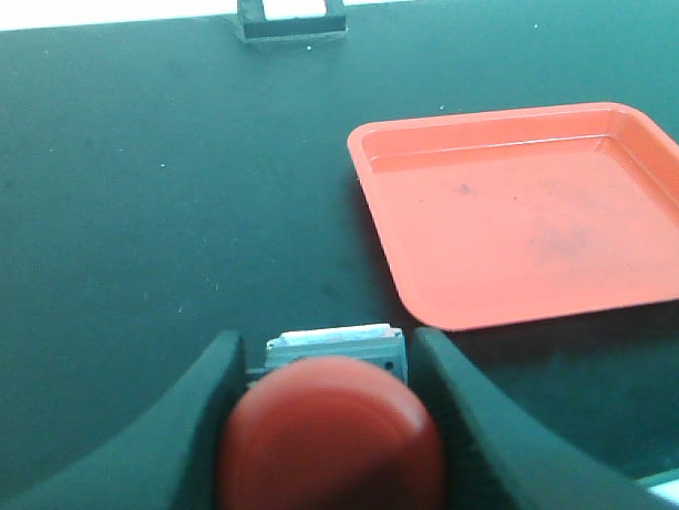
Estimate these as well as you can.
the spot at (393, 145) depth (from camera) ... 22.6 inches
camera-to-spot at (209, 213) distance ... 20.3 inches
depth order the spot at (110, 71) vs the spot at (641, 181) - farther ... the spot at (110, 71)
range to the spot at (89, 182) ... 21.3 inches
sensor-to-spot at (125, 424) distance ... 14.7 inches
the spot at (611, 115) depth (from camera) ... 23.9 inches
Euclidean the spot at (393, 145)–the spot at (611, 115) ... 9.7 inches
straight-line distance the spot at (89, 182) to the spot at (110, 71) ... 8.8 inches
